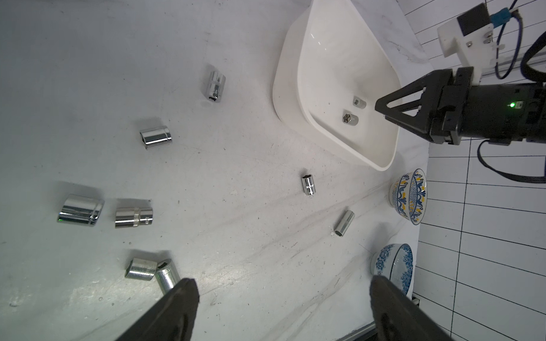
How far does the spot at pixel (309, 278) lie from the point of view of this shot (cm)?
33.4 centimeters
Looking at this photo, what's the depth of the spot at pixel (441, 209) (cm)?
63.6 centimeters
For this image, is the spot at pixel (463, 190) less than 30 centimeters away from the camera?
No
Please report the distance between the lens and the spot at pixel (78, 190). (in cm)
15.6 centimeters
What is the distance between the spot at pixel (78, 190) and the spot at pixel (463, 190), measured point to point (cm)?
85.9 centimeters
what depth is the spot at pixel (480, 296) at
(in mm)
545 millimeters
